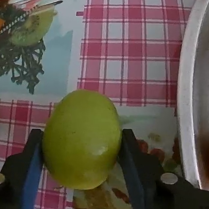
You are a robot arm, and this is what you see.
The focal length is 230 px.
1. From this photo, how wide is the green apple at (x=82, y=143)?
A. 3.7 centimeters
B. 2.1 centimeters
A
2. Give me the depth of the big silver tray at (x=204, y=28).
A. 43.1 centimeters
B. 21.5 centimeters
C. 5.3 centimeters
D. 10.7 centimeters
D
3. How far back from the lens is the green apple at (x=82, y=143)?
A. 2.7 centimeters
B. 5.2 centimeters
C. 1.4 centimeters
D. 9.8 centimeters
D
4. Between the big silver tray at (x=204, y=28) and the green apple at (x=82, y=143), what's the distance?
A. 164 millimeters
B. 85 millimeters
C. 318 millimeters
B
